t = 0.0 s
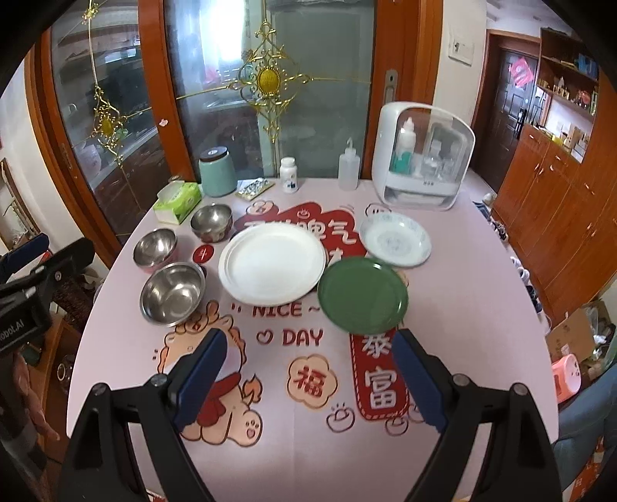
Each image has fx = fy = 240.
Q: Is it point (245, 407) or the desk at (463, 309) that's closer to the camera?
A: point (245, 407)
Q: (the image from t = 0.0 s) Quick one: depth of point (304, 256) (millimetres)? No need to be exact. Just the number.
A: 517
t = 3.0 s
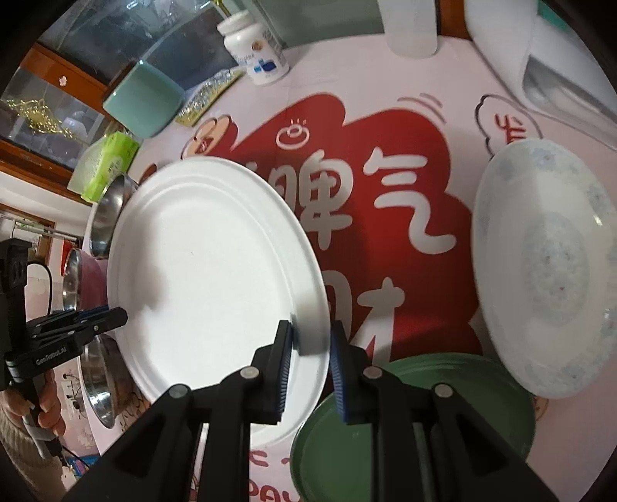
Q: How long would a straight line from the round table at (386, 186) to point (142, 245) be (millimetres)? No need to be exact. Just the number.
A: 200
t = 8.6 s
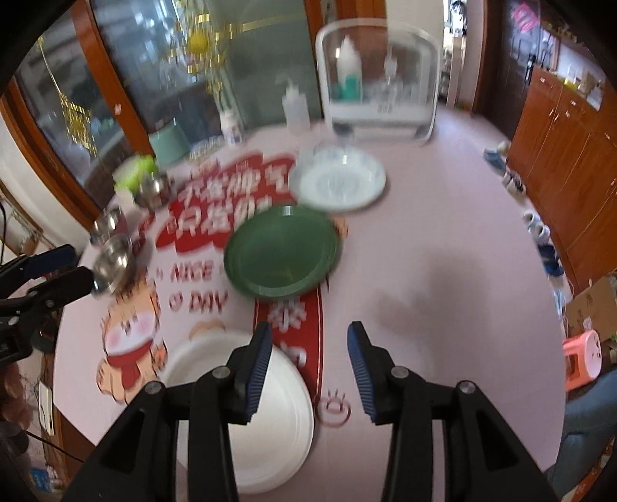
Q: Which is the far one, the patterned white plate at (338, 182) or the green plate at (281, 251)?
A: patterned white plate
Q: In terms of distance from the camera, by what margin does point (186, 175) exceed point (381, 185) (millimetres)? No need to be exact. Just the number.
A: 160
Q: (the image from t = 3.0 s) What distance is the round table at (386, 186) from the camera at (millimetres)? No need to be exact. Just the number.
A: 156
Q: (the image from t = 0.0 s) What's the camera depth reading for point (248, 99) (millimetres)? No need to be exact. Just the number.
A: 557
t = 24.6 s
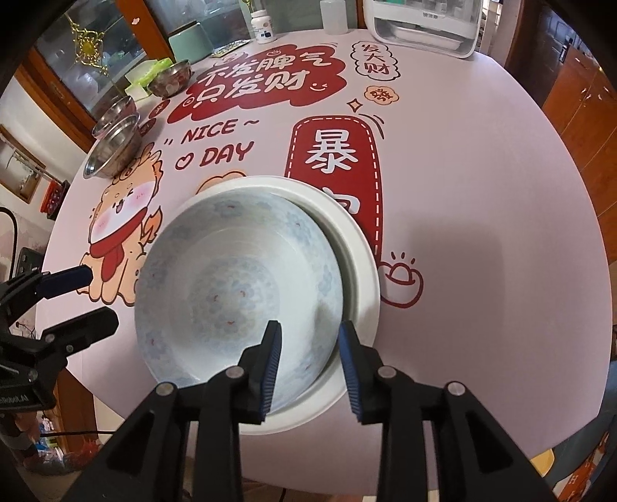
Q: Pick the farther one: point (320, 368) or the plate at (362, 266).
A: plate at (362, 266)
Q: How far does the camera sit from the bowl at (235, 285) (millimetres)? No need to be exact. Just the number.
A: 185
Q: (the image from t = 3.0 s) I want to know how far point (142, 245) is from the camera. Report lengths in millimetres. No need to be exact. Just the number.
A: 163
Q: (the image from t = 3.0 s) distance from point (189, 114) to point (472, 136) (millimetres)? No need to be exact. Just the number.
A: 352
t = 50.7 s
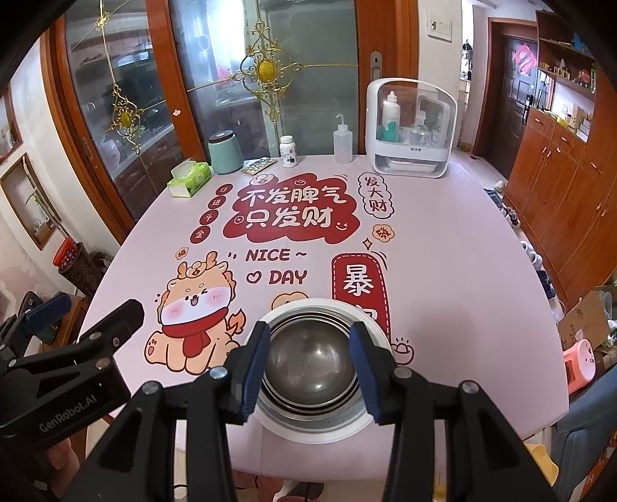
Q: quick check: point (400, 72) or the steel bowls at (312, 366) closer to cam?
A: steel bowls at (312, 366)
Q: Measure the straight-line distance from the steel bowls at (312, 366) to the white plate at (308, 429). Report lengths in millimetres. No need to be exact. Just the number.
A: 97
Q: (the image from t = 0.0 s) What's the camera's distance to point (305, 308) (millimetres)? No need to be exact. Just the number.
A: 439
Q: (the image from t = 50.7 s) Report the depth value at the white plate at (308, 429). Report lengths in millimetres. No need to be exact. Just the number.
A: 258
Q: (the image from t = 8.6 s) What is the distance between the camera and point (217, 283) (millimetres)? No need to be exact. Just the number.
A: 360
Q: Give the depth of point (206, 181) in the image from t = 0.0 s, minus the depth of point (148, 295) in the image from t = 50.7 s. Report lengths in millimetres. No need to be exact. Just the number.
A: 196
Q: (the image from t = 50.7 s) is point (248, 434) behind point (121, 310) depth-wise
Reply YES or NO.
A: YES
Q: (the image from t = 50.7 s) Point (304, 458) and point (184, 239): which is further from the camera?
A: point (184, 239)
